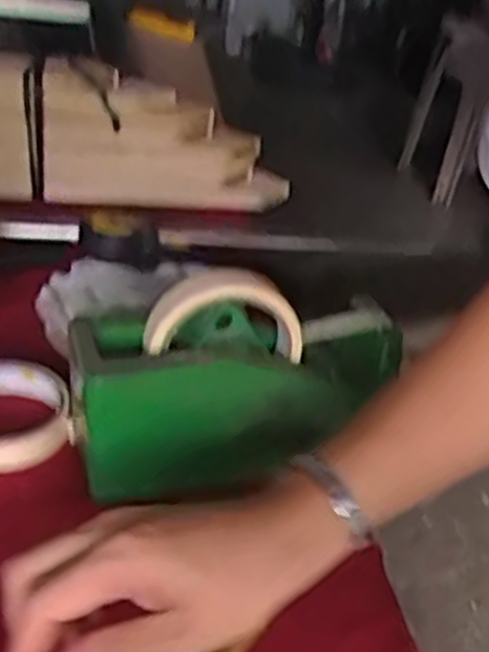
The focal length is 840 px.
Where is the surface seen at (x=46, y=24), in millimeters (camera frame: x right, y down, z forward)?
(-297, -446, 1363)

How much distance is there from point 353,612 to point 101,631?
0.501ft

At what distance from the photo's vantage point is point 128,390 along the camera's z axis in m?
0.471

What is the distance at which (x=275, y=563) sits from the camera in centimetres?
35.5

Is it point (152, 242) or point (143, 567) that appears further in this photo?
point (152, 242)

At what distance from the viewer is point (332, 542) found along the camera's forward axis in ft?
1.215

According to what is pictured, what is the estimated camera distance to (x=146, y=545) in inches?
13.44

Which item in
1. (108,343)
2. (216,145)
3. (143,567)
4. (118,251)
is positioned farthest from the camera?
(216,145)

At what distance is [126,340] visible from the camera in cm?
51.2

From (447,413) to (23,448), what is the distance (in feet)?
0.897

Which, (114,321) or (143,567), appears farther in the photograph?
(114,321)

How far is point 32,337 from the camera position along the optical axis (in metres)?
0.645

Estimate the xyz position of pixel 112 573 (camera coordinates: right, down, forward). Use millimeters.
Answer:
(-55, 103, 338)

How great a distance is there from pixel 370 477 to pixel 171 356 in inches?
6.18

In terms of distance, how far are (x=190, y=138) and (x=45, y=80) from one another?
0.475ft

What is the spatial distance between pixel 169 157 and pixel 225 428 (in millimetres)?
426

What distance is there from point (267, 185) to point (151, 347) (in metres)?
0.466

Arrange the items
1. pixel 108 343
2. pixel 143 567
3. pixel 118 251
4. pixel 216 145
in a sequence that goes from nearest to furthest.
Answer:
1. pixel 143 567
2. pixel 108 343
3. pixel 118 251
4. pixel 216 145

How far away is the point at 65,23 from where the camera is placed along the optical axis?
1.379 meters

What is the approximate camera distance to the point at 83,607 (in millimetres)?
339

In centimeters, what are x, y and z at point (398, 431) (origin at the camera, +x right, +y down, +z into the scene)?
(7.3, 5.0, 39.0)

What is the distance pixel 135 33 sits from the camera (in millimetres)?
1315

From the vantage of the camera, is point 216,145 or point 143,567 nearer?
point 143,567
